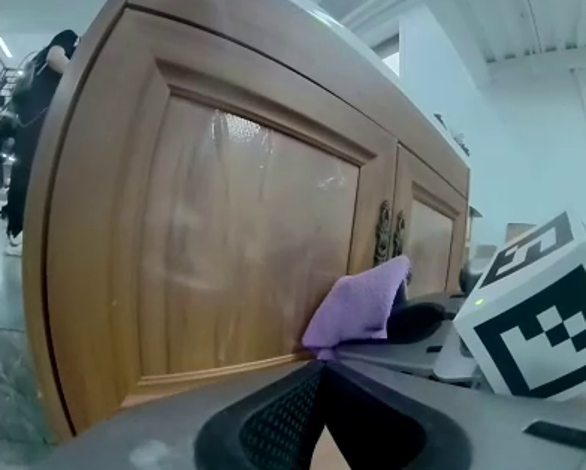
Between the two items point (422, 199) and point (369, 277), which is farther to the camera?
point (422, 199)

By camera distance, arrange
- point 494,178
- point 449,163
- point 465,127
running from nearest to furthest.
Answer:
point 449,163
point 494,178
point 465,127

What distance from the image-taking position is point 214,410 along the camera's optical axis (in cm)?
6.1

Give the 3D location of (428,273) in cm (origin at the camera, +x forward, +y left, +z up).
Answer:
(30.6, -20.6, -5.7)

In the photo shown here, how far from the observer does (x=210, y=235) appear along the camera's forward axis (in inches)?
5.63

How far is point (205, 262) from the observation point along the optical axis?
5.57 inches

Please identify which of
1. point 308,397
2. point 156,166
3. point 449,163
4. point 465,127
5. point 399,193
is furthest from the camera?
point 465,127

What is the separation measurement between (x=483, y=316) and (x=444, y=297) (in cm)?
10.7

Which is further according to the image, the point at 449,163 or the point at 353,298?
the point at 449,163

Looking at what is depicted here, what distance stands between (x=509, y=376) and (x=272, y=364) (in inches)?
6.27

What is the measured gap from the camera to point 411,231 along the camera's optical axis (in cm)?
27.0

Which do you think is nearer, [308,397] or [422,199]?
[308,397]

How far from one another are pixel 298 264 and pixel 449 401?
0.138m

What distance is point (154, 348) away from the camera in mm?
123

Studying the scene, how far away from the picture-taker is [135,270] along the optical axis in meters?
0.117

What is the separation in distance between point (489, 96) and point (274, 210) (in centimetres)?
306.6

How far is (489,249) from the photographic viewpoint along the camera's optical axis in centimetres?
169.5

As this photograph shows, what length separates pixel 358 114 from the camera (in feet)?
0.651

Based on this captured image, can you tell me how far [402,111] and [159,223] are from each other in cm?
28.0

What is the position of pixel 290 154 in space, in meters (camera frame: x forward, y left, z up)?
(0.171, 0.002, 0.062)

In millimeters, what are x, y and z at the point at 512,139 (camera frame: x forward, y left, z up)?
(1572, -2129, 1006)

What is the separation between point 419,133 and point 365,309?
24.8 centimetres

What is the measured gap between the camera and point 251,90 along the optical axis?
5.74 inches
